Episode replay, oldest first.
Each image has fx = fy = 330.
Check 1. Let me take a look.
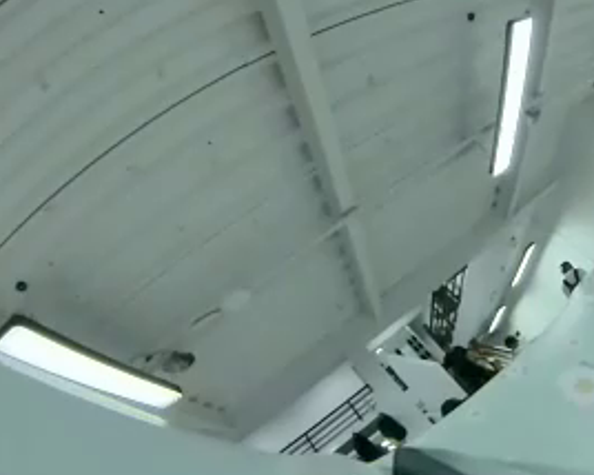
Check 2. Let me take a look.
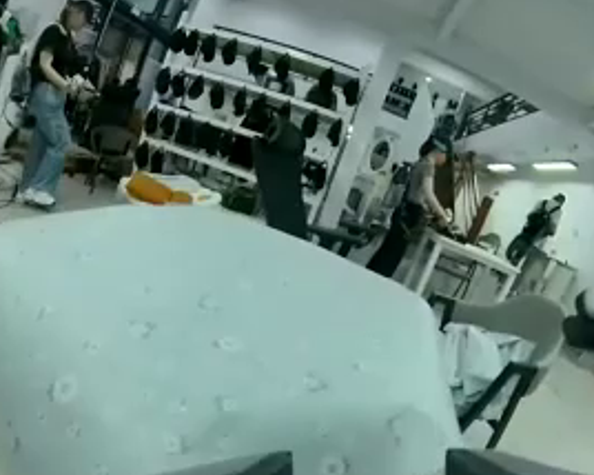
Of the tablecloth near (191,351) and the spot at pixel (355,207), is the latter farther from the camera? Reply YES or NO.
YES

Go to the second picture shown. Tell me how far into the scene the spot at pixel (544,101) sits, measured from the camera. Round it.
~10 ft

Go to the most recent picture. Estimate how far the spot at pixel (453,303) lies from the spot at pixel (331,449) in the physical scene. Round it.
~4 ft

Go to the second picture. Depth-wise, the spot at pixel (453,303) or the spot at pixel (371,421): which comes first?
the spot at pixel (371,421)

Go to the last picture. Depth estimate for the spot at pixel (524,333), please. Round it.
~3 ft

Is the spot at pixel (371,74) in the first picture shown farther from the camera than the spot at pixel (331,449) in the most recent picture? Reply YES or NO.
YES

